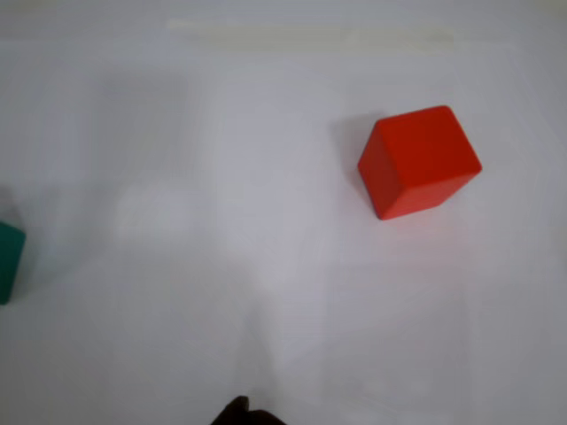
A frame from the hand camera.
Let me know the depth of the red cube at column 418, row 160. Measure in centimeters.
11.6 centimeters.

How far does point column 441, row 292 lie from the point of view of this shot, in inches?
5.4 inches.

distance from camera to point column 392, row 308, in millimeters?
137 millimeters.

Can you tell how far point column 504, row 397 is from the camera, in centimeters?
12.5 centimeters.

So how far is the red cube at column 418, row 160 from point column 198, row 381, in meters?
0.125 meters.

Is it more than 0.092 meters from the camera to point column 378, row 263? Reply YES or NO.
YES.

